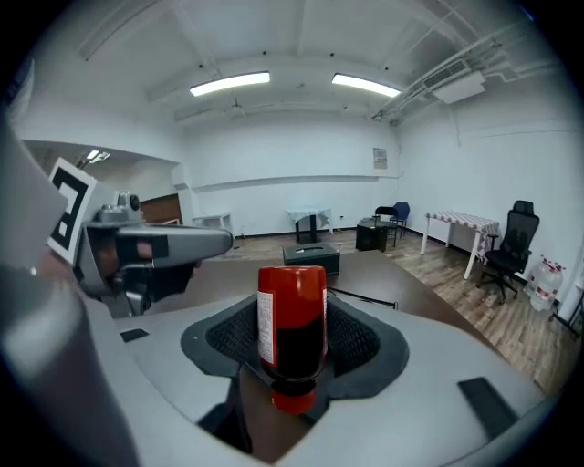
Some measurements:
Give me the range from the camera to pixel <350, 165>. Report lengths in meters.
Around 3.40m
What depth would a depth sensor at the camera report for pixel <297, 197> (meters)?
Around 3.63m
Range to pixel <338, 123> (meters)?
Around 3.09m
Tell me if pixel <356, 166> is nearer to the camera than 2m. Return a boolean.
False
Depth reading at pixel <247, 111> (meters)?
Around 2.81m
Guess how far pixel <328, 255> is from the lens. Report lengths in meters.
Around 0.52m
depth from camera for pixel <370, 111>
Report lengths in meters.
Around 2.75m
